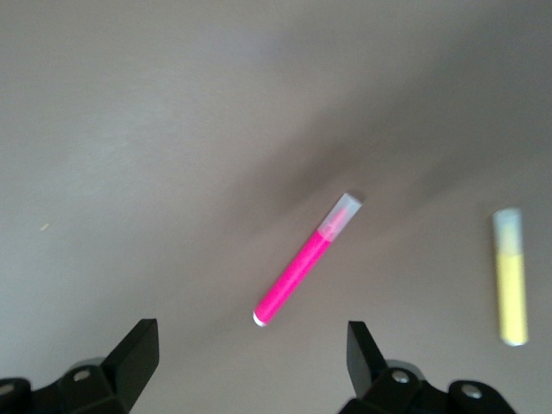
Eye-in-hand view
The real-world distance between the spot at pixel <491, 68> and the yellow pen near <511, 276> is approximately 167mm.
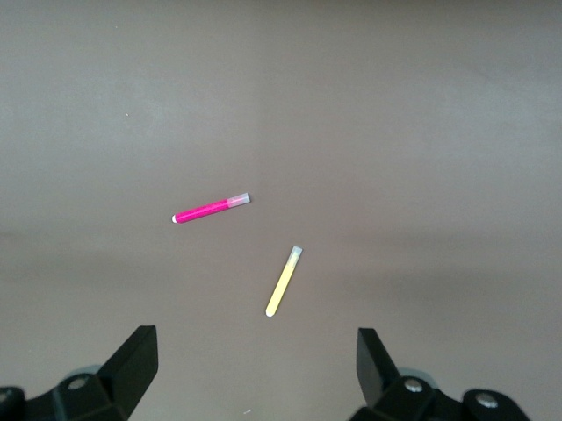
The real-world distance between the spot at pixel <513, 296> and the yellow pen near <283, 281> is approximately 399mm.
